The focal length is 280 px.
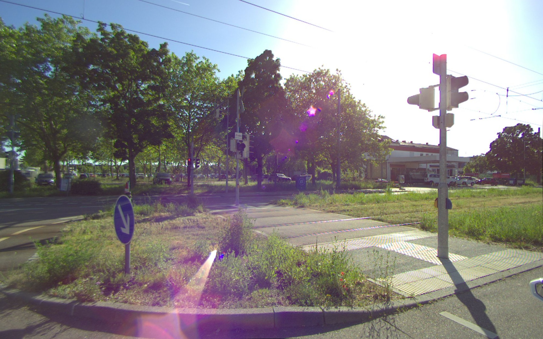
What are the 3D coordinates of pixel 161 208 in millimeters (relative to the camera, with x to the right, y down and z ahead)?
(-4499, 1407, 11137)

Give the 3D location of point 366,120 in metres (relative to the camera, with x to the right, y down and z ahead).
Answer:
(13.22, -6.93, 39.56)

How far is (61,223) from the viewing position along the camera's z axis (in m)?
7.95

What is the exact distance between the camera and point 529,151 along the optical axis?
59071 millimetres

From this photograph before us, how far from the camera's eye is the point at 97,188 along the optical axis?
21751 millimetres

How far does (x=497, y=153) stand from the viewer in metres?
59.7

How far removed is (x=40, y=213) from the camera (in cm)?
1020

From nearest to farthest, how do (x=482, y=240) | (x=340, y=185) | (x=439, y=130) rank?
1. (x=439, y=130)
2. (x=482, y=240)
3. (x=340, y=185)

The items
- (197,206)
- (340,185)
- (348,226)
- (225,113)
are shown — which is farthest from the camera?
(340,185)

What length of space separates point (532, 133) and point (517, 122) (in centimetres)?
350

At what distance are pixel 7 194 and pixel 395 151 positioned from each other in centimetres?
5875

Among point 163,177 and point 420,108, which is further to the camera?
point 163,177

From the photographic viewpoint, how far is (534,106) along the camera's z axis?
60.0 feet

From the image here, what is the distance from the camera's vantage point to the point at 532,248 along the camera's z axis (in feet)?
18.4

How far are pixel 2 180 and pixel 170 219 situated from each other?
69.6 ft

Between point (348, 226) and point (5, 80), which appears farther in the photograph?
point (5, 80)

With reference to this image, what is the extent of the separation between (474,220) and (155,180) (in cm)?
3388

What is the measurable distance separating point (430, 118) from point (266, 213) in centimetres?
646

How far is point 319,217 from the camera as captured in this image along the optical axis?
30.4 ft

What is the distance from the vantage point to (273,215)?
9927 millimetres

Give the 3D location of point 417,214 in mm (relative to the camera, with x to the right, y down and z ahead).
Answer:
(5071, 1461, 9780)

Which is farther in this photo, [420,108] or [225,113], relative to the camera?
[225,113]

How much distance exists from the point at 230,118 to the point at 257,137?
4.12 metres
